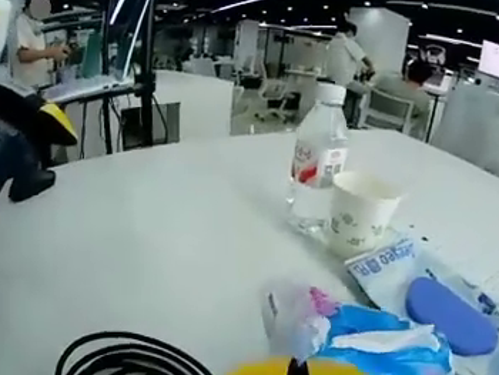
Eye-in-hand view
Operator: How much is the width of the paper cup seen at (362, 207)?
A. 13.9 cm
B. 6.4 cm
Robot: B
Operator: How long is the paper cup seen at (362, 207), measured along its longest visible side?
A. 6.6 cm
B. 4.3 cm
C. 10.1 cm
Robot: C
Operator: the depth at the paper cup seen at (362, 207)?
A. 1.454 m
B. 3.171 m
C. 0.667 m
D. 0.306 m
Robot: D
